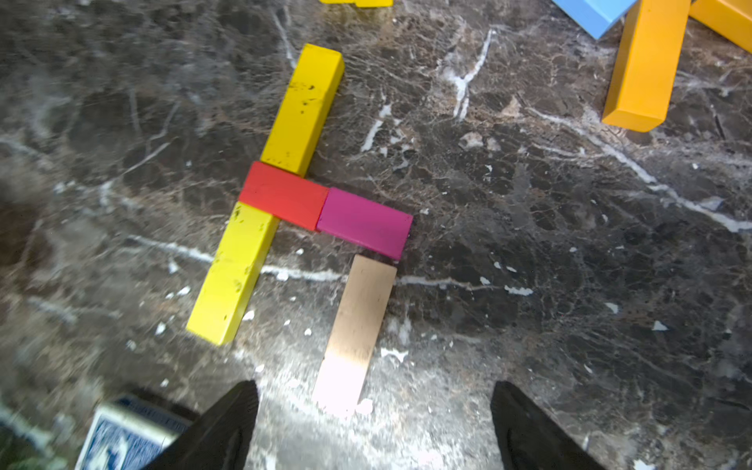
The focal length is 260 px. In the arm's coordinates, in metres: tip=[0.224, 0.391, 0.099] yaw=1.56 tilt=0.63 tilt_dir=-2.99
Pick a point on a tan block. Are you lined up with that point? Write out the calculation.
Tan block: pixel (360, 321)
Going straight down, the gripper lands at: (388, 342)
Offset right in the picture ≈ -0.017 m
Offset up in the picture ≈ 0.015 m
Picture right, in the arm's axes = (cos(yaw), sin(yaw)) = (cos(1.56), sin(1.56)) = (0.011, 1.000)
Picture up, in the arm's axes = (-sin(yaw), cos(yaw)) = (-1.000, 0.011)
Move = offset right × picture right + offset up × picture up = -0.017 × (0.011, 1.000) + 0.015 × (-1.000, 0.011) = (-0.015, -0.017) m
New position = tip + move = (0.224, 0.391) + (-0.015, -0.017) = (0.209, 0.374) m
Distance to move = √((-0.015)² + (-0.017)²) = 0.023 m
Lined up (within 0.02 m)? 0.023 ≥ 0.02, so no
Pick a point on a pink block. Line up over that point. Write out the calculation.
Pink block: pixel (363, 223)
Going straight down, the gripper lands at: (388, 342)
Offset right in the picture ≈ -0.015 m
Offset up in the picture ≈ 0.074 m
Picture right, in the arm's axes = (cos(yaw), sin(yaw)) = (cos(1.56), sin(1.56)) = (0.011, 1.000)
Picture up, in the arm's axes = (-sin(yaw), cos(yaw)) = (-1.000, 0.011)
Move = offset right × picture right + offset up × picture up = -0.015 × (0.011, 1.000) + 0.074 × (-1.000, 0.011) = (-0.074, -0.014) m
New position = tip + move = (0.224, 0.391) + (-0.074, -0.014) = (0.150, 0.377) m
Distance to move = √((-0.074)² + (-0.014)²) = 0.075 m
Lined up to begin with (within 0.02 m)? 0.075 ≥ 0.02, so no
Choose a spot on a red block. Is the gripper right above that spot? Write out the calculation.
Red block: pixel (282, 195)
Going straight down, the gripper lands at: (388, 342)
Offset right in the picture ≈ -0.071 m
Offset up in the picture ≈ 0.093 m
Picture right, in the arm's axes = (cos(yaw), sin(yaw)) = (cos(1.56), sin(1.56)) = (0.011, 1.000)
Picture up, in the arm's axes = (-sin(yaw), cos(yaw)) = (-1.000, 0.011)
Move = offset right × picture right + offset up × picture up = -0.071 × (0.011, 1.000) + 0.093 × (-1.000, 0.011) = (-0.094, -0.070) m
New position = tip + move = (0.224, 0.391) + (-0.094, -0.070) = (0.130, 0.321) m
Distance to move = √((-0.094)² + (-0.070)²) = 0.117 m
Lined up (within 0.02 m)? 0.117 ≥ 0.02, so no
